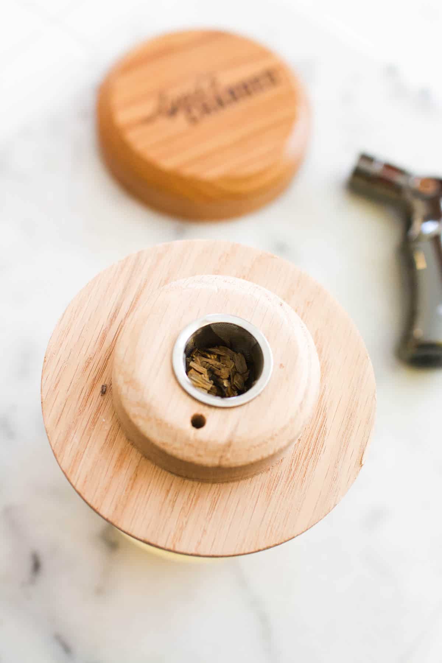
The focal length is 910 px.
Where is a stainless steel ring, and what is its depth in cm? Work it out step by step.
Location: (239, 339)
Opposite edges: (174, 345), (272, 364)
Apparent size = √((272 - 174)² + (364 - 345)²) = 100 px
Real size ≈ 2.9 cm
Distance = focal length × real size / apparent size = 910 × 2.9 / 100 = 26.4 cm
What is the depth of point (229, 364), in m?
0.278
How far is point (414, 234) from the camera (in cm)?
38.7
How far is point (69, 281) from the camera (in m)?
0.384
